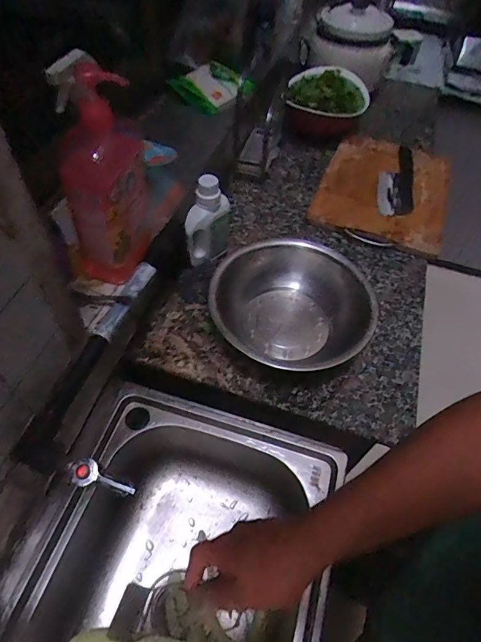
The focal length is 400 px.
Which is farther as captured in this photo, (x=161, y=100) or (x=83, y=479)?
(x=161, y=100)

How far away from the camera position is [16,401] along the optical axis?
442 millimetres

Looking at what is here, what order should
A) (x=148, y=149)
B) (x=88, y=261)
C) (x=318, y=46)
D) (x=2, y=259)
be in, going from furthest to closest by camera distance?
(x=318, y=46)
(x=148, y=149)
(x=88, y=261)
(x=2, y=259)

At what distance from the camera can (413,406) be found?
64.7 cm

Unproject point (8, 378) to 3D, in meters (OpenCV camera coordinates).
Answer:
(-0.244, 0.060, 0.424)

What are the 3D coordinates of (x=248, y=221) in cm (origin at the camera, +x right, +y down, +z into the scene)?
(1.8, -21.9, 88.9)

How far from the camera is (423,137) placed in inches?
49.92

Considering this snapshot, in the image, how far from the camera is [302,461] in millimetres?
609

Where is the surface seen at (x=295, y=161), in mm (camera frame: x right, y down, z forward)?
(142, -412, 1043)

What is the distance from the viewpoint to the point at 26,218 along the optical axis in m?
0.376

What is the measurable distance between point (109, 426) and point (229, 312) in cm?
27.1

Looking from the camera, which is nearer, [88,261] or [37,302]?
[37,302]

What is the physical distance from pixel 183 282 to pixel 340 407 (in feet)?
1.138

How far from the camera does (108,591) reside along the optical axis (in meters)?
0.639

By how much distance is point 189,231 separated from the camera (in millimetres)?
730

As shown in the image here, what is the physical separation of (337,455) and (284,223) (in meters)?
0.510

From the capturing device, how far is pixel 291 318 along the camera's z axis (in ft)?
2.456

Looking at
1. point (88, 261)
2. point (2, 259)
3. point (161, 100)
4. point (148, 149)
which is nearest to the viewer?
point (2, 259)

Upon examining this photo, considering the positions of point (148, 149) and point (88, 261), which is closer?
point (88, 261)

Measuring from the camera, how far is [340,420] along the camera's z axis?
24.95 inches

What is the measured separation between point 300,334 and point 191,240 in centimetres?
26.5

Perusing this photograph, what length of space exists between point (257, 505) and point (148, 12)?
101.5cm

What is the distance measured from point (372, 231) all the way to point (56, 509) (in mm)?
762
